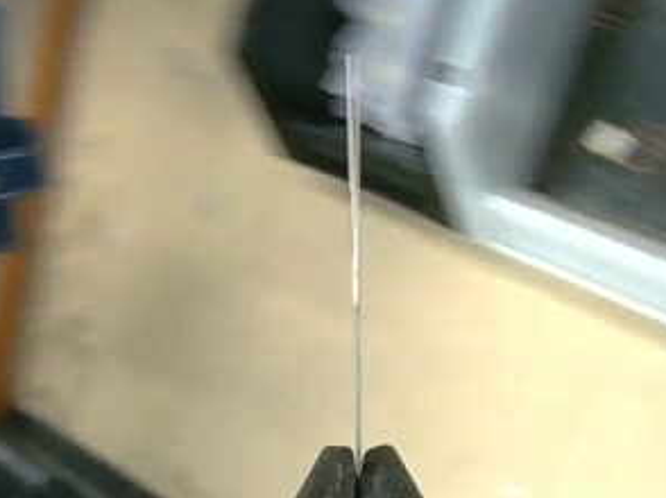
1. dist the surface at (522, 184) to the surface at (39, 327)?
(1) 651 mm
(2) 421 mm
2
2. From where this photo was taken, how far away is the surface at (121, 415)?
(1) 2581 mm
(2) 5473 mm
(3) 574 mm
(4) 1217 mm
3
3. Find the depth of the surface at (275, 254).
(1) 485 mm
(2) 791 mm
1
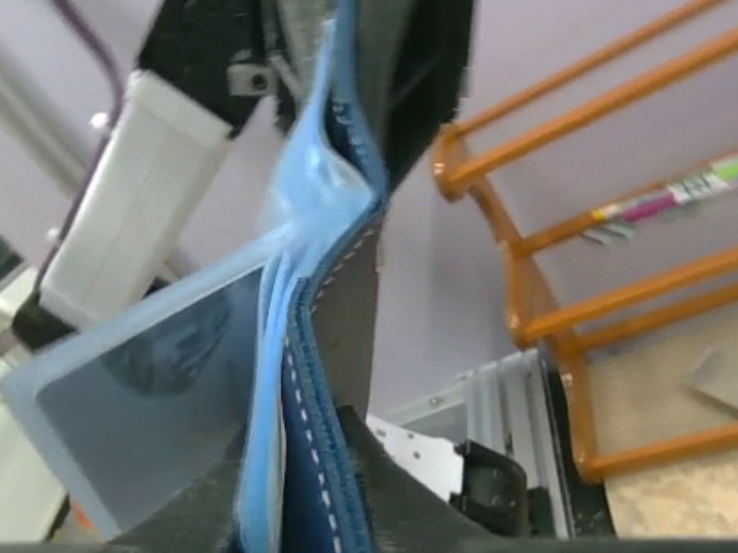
4. dist the surface at (566, 532) to the surface at (420, 534)?
(1) 1058 mm
(2) 316 mm
(3) 579 mm
(4) 1934 mm
3
5. From where this photo was taken, how far away is the surface at (726, 278)?
(1) 2658 mm
(2) 1360 mm
(3) 696 mm
3
6. Find the depth of the surface at (427, 352).
(1) 345 mm
(2) 530 mm
(3) 814 mm
3
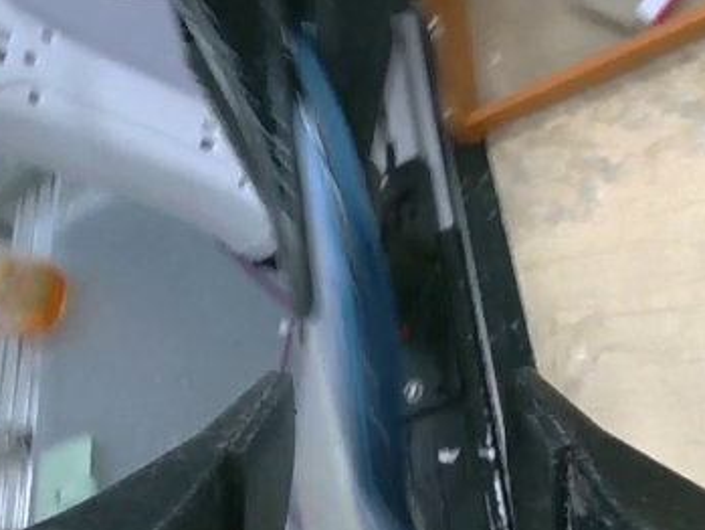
7. dist the surface at (544, 39) to the surface at (1, 310)?
(1) 282 mm
(2) 65 mm
(3) 588 mm
(4) 135 mm
3
8. From where this photo was taken, how far away is the surface at (267, 486)?
(1) 114 mm
(2) 34 mm
(3) 62 mm
1
9. Find the depth of the surface at (544, 39).
(1) 356 mm
(2) 588 mm
2
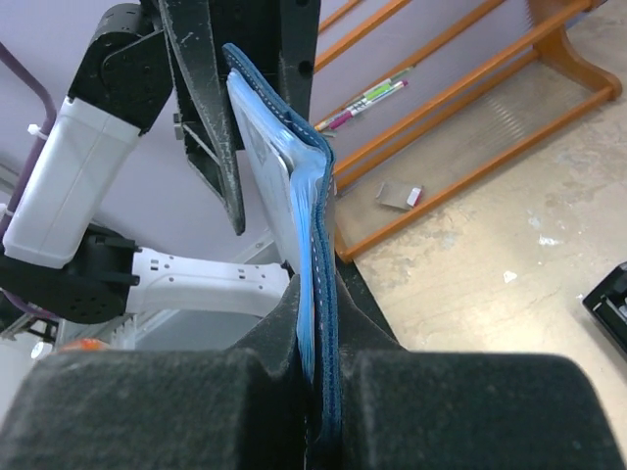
10. dist the surface at (569, 83) to the surface at (582, 76)?
25 mm
11. From where this photo was taken, how far away is the surface at (582, 76)?
(1) 1264 mm
(2) 602 mm
(3) 287 mm
2
12. Find the depth of the surface at (569, 83).
(1) 1045 mm
(2) 626 mm
2
